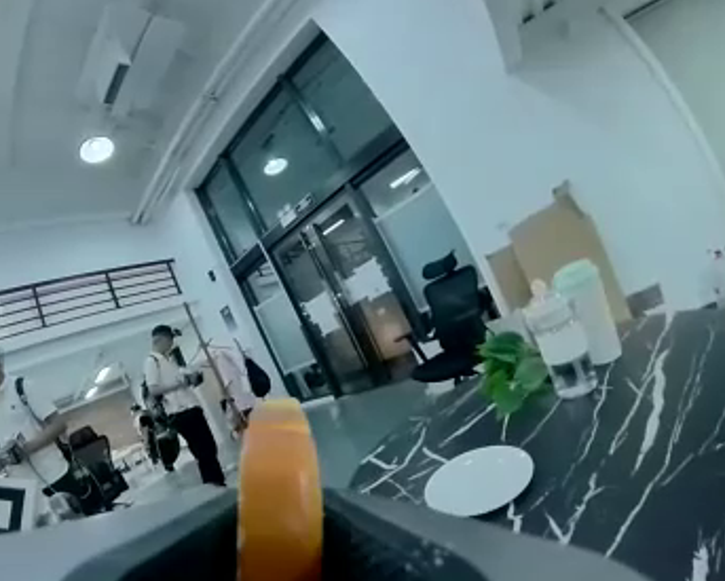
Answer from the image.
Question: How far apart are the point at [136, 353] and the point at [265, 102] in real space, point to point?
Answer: about 4.40 m

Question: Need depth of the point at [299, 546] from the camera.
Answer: about 0.07 m

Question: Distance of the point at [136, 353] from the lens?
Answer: about 4.08 m

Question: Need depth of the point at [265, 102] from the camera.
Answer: about 4.36 m

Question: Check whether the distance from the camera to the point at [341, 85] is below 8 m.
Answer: yes

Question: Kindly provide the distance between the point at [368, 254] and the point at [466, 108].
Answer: about 1.94 m

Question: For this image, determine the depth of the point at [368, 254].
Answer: about 4.08 m

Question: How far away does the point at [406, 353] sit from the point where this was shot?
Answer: about 4.08 m

